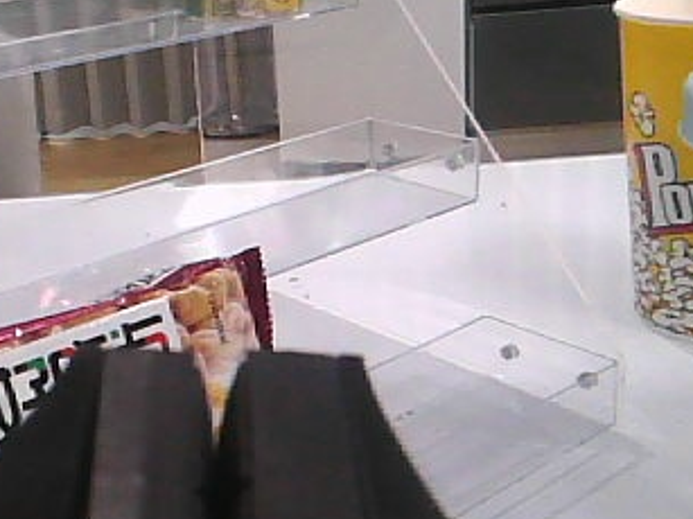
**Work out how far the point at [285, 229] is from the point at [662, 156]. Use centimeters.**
That's roughly 22.2cm.

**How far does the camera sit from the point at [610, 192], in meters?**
Roughly 0.886m from the viewpoint.

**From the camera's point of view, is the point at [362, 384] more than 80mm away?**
yep

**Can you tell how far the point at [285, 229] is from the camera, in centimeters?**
Its depth is about 49.4cm.

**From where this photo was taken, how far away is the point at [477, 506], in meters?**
Maybe 0.493m.

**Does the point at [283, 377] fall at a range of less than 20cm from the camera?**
yep

